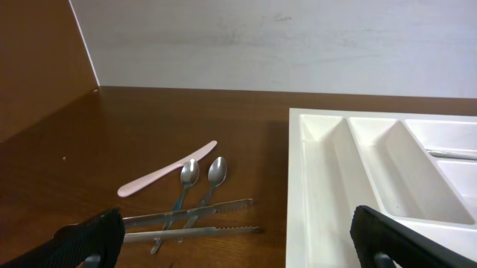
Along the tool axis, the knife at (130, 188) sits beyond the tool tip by 204 mm.
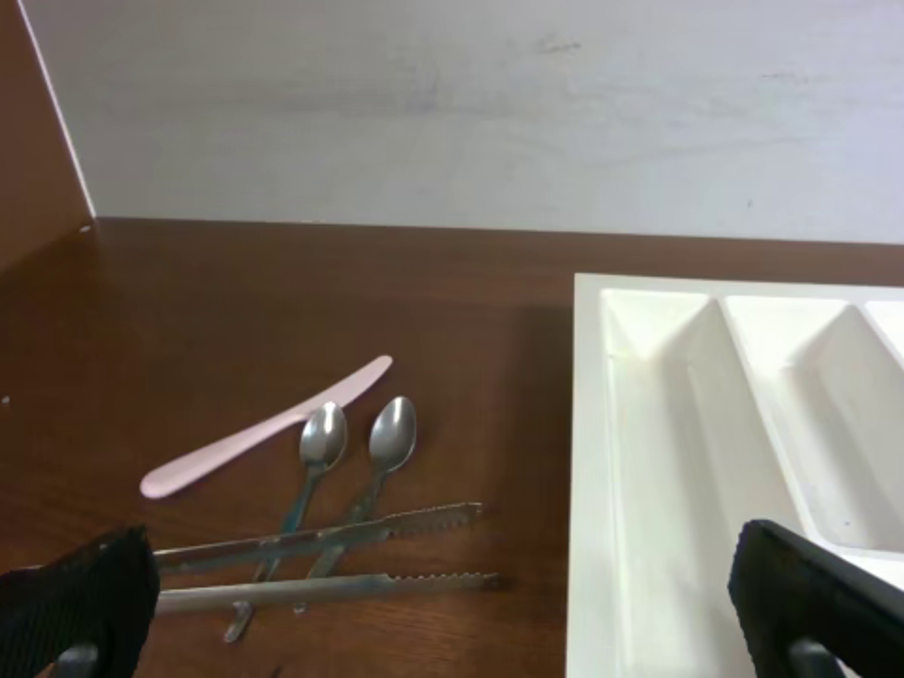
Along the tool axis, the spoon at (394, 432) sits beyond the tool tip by 221 mm.
